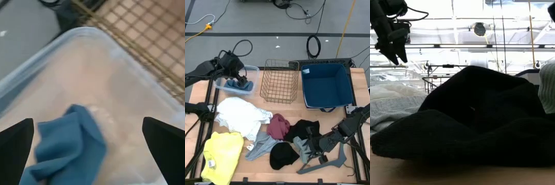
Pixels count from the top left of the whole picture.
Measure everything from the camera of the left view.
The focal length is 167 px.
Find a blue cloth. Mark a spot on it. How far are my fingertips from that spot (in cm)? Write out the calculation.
Where the fingertips would meet: at (87, 123), depth ~ 11.0 cm
Blue cloth: at (70, 144), depth ~ 26.5 cm
Forward = object depth - fingertip depth = 26.5 - 11.0 = 15.5 cm
Right of the fingertips ~ -1.2 cm
Down from the fingertips ~ 6.1 cm
Distance = sqrt(forward**2 + right**2 + down**2) = sqrt(15.5**2 + (-1.2)**2 + 6.1**2) = 16.7 cm
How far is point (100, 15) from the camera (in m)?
0.353
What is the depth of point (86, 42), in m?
0.341
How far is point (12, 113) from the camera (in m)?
0.319
